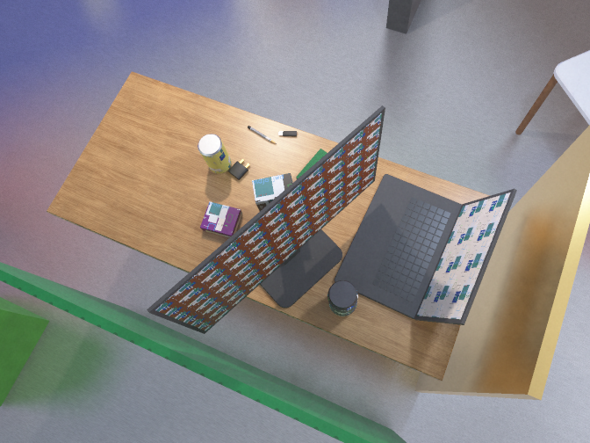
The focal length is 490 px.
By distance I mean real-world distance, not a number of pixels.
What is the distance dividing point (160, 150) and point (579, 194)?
1095 millimetres

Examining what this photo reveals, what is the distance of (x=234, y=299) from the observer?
1.168 m

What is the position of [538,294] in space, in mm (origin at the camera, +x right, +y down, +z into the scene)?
(421, 127, 842)

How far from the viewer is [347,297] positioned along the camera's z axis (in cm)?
115.0

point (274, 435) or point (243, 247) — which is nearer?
point (243, 247)

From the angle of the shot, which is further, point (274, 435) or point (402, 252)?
point (274, 435)

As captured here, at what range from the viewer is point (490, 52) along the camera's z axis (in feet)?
7.678

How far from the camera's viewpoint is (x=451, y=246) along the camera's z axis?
4.061 feet

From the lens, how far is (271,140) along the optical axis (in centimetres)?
142.8

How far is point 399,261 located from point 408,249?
0.134 feet

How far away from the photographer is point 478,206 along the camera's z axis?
1.220 metres

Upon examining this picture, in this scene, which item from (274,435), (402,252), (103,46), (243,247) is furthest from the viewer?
(103,46)

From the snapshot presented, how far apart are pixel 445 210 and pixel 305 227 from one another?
0.413m

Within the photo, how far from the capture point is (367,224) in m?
1.315

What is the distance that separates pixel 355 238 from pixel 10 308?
1476 mm

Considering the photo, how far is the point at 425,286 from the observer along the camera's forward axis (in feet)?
4.093

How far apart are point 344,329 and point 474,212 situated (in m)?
0.438

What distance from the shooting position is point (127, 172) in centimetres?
144.7

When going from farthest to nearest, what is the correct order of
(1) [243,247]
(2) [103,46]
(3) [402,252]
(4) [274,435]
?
1. (2) [103,46]
2. (4) [274,435]
3. (3) [402,252]
4. (1) [243,247]

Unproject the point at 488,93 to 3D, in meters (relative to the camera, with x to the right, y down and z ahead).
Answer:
(0.901, -0.593, 2.271)

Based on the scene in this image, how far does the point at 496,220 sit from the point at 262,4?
1.934 m

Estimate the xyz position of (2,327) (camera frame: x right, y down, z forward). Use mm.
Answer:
(-1092, 395, 1864)
